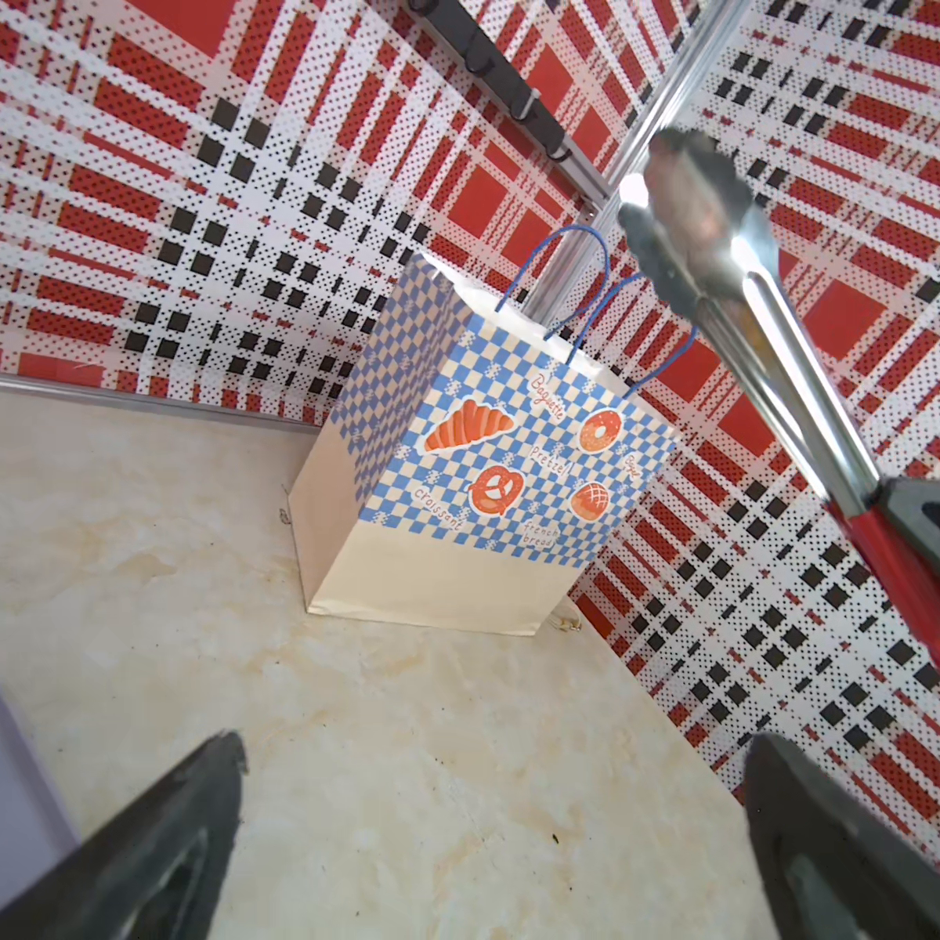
Question: Is the gripper going to be short of the bag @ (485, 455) even after moving 18 cm in the direction it points? Return a boolean.
Answer: True

